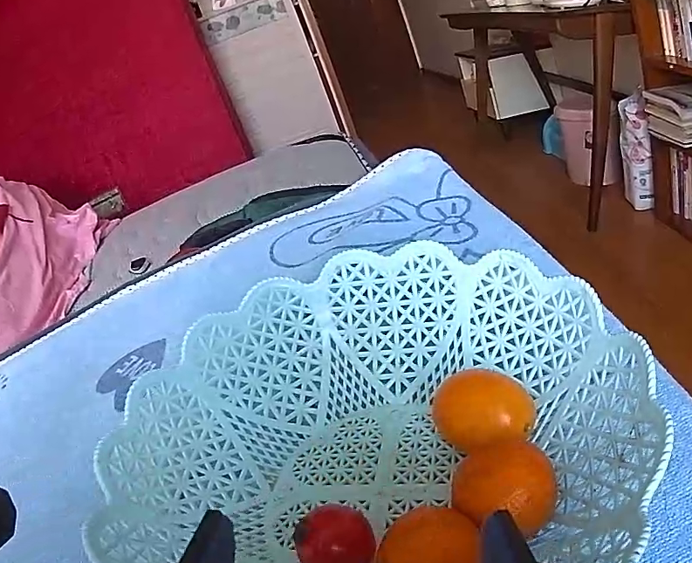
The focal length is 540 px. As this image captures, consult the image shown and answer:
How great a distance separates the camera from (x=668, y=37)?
4.306 ft

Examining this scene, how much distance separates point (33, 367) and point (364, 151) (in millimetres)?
1736

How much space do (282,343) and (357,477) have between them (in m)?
0.082

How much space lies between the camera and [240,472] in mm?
232

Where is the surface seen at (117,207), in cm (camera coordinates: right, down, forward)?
(-130.9, -47.2, 290.3)

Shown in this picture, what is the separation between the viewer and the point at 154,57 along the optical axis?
2704mm

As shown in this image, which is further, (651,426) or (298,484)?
(298,484)

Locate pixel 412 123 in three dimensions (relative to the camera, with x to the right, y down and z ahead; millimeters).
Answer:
(439, -1086, 3530)

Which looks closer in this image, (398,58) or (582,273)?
(582,273)

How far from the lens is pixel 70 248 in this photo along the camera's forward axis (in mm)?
1895

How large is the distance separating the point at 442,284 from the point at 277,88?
3.220 metres

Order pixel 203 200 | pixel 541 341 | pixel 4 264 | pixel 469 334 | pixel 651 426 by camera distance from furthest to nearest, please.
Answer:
pixel 203 200
pixel 4 264
pixel 469 334
pixel 541 341
pixel 651 426

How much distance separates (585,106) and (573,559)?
2.188 meters

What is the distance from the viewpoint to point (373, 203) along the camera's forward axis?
1.482 feet

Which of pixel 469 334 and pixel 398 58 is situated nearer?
pixel 469 334

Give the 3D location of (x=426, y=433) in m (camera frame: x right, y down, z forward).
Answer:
(0.036, 0.067, 0.231)

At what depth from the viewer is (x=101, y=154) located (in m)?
2.857

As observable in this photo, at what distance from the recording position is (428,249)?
259 millimetres

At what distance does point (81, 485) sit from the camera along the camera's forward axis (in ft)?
0.917

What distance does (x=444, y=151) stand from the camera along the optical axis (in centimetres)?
282.7

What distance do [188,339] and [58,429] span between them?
0.175 meters

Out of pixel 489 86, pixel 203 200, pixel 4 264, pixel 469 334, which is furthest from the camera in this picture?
pixel 489 86

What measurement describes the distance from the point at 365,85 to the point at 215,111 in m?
2.521
